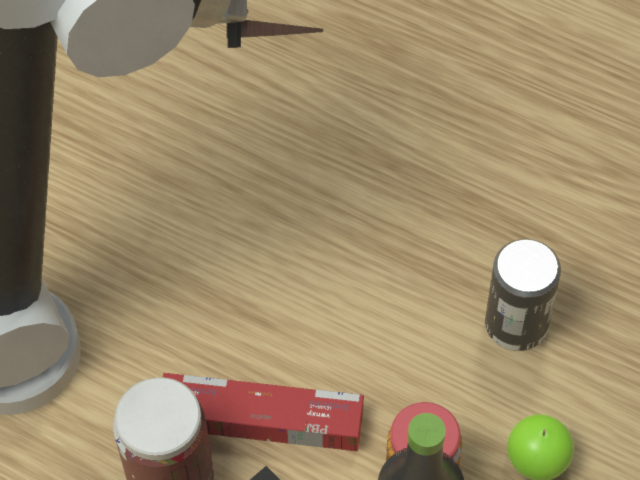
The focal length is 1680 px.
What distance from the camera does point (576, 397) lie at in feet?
5.588

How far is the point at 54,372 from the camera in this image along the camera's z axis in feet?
5.530

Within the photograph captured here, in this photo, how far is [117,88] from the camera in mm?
1911

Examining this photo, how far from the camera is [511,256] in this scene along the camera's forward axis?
1648mm

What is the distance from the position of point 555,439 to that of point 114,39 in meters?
0.617

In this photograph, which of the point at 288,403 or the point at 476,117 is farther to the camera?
the point at 476,117

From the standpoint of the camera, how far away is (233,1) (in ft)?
4.523

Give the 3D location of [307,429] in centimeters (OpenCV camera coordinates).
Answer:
(-1.2, 18.6, 165.0)

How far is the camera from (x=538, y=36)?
1.942 meters

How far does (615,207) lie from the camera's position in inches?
71.67

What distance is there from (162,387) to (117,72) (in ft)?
1.185

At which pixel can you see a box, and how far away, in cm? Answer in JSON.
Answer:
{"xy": [278, 412], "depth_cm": 166.0}

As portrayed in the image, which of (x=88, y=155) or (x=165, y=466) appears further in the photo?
(x=88, y=155)

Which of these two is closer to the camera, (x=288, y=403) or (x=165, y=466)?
(x=165, y=466)

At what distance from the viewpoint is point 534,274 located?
1638 mm

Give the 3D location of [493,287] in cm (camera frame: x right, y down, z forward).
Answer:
(17.1, 4.7, 166.2)

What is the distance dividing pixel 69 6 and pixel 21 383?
0.550m

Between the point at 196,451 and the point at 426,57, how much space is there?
0.604m
